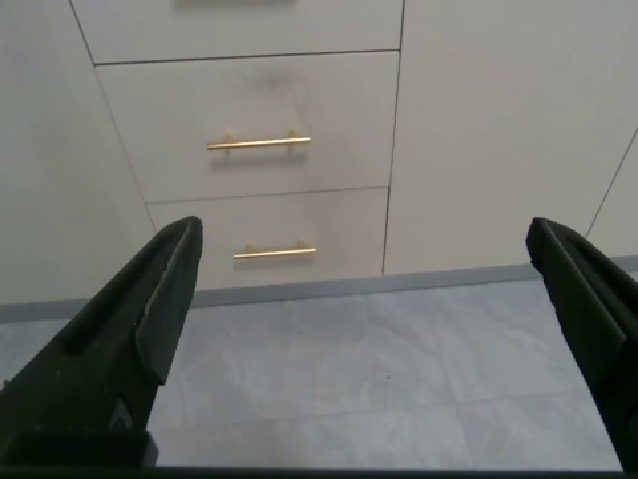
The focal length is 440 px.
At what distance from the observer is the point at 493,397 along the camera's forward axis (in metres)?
0.76

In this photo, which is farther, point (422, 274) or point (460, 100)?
point (422, 274)

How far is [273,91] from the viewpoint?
588mm

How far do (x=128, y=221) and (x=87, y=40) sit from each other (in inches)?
11.42

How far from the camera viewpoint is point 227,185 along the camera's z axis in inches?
27.19

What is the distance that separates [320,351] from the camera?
0.81 meters

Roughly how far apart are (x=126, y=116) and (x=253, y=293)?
411 millimetres

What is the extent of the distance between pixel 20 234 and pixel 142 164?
10.75 inches

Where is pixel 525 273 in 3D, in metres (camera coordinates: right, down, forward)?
(0.436, 0.072, 0.895)

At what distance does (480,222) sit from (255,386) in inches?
19.96

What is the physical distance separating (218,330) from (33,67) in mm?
524

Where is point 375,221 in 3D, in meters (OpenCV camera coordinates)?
(0.100, -0.032, 0.767)

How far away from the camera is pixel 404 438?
716mm

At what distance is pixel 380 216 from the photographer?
0.76 meters

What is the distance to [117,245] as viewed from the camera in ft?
2.50

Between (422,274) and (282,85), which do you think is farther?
(422,274)

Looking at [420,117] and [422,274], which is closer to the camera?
[420,117]

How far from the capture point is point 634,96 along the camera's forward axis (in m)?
0.63

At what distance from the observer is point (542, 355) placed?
31.10 inches

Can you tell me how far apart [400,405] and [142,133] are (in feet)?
1.98

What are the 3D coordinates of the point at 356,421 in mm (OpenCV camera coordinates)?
(65, 311, 739)
